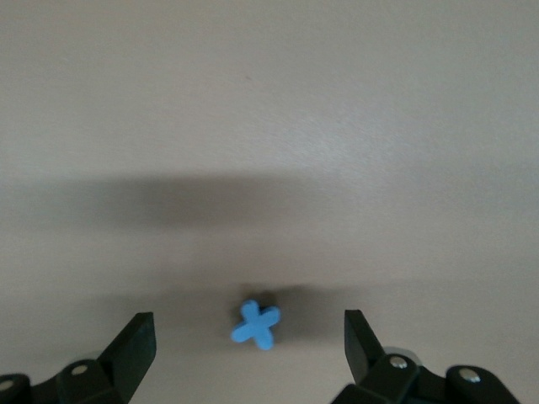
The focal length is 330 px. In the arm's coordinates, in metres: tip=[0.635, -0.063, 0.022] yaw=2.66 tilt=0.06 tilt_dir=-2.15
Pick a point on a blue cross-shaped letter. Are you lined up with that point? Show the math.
Blue cross-shaped letter: at (254, 325)
Going straight down, the gripper lands at: (251, 306)
Error right in the picture ≈ 0.002 m
Error up in the picture ≈ -0.012 m
Picture right, in the arm's axes = (cos(yaw), sin(yaw)) = (cos(2.66), sin(2.66)) = (-0.886, 0.463)
Picture up, in the arm's axes = (-sin(yaw), cos(yaw)) = (-0.463, -0.886)
Move = error right × picture right + error up × picture up = 0.002 × (-0.886, 0.463) + (-0.012) × (-0.463, -0.886) = (0.004, 0.012) m
New position = tip + move = (0.635, -0.063) + (0.004, 0.012) = (0.639, -0.051) m
Length of the move = √(0.004² + 0.012²) = 0.013 m
Lined up (within 0.02 m)? 0.013 < 0.02, so yes
